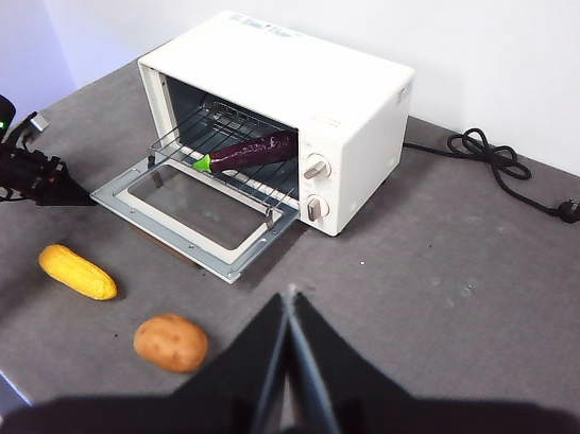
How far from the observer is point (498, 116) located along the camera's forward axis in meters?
0.838

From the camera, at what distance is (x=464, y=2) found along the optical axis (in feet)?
2.439

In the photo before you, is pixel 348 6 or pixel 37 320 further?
pixel 348 6

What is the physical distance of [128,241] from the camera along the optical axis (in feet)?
2.413

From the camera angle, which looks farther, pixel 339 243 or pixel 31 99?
pixel 31 99

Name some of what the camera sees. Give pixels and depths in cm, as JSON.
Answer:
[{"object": "table", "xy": [451, 267], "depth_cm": 69.6}]

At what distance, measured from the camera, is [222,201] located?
790 millimetres

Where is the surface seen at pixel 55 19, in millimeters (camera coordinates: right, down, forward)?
(-702, -593, 1436)

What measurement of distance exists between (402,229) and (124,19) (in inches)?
37.25

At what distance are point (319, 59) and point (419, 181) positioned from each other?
27.4 cm

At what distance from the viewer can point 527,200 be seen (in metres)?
0.781

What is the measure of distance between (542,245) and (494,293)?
0.417ft

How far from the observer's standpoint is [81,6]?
1.317m

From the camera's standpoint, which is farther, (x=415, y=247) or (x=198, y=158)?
(x=198, y=158)

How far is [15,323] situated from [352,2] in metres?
0.735

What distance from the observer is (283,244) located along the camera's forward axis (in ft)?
2.391

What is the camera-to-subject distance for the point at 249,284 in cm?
68.0

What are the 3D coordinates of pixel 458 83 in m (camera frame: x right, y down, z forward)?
(0.295, -0.235, 0.839)
